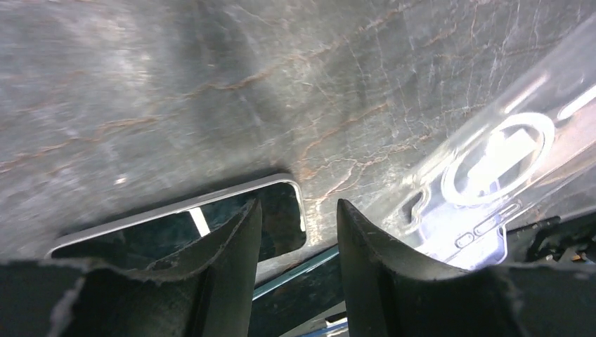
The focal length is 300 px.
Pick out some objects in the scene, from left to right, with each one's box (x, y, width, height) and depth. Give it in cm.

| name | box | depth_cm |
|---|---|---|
| black smartphone | [46, 174, 260, 95] | 17.8 |
| black smartphone | [248, 246, 96, 91] | 25.4 |
| clear plastic case | [365, 15, 231, 255] | 25.9 |

